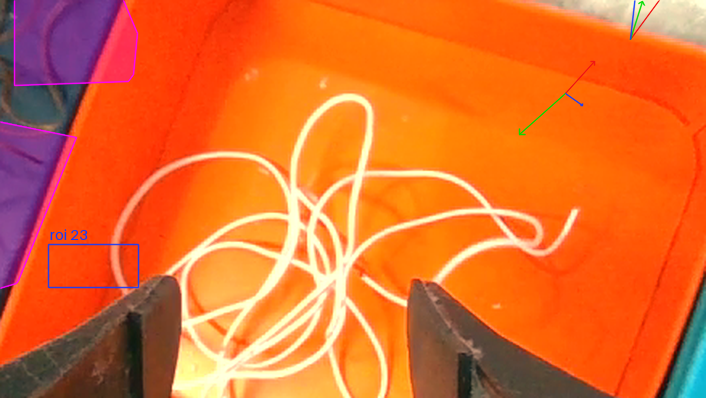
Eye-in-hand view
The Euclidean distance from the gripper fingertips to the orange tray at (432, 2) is 112 mm.
